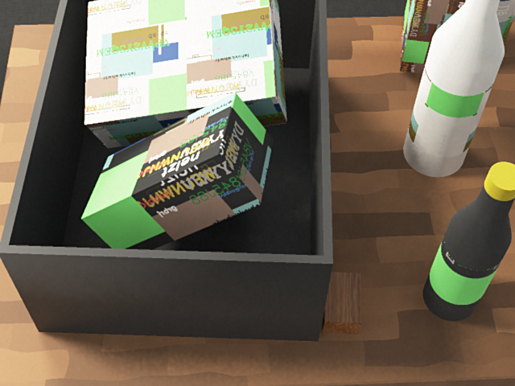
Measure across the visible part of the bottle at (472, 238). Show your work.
Physical size ~ 5.7 cm
Opposite edges: (448, 226), (503, 254)
Size in the image = sqrt((503 - 448)**2 + (254 - 226)**2) = 62 px
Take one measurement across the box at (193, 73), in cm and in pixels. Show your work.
Physical size ~ 21.0 cm
Opposite edges: (86, 73), (282, 73)
Size in the image = 282 - 86 = 196 px
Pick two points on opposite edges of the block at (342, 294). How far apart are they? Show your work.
Physical size ~ 6.4 cm
Opposite edges: (341, 332), (344, 273)
Size in the image = sqrt((344 - 341)**2 + (332 - 273)**2) = 59 px
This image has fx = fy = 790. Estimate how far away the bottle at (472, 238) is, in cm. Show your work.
Depth = focal length * physical size / size in the image = 790 * 5.7 / 62 = 72.6 cm
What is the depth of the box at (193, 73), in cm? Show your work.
Depth = focal length * physical size / size in the image = 790 * 21.0 / 196 = 84.6 cm
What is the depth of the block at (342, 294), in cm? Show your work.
Depth = focal length * physical size / size in the image = 790 * 6.4 / 59 = 85.7 cm
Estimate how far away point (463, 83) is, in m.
0.830
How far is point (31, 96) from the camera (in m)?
1.034
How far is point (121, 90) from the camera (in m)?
0.832
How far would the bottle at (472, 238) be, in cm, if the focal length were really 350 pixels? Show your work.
Depth = focal length * physical size / size in the image = 350 * 5.7 / 62 = 32.2 cm
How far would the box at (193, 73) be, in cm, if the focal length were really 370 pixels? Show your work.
Depth = focal length * physical size / size in the image = 370 * 21.0 / 196 = 39.6 cm
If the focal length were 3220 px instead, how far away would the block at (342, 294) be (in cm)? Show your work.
Depth = focal length * physical size / size in the image = 3220 * 6.4 / 59 = 349.3 cm
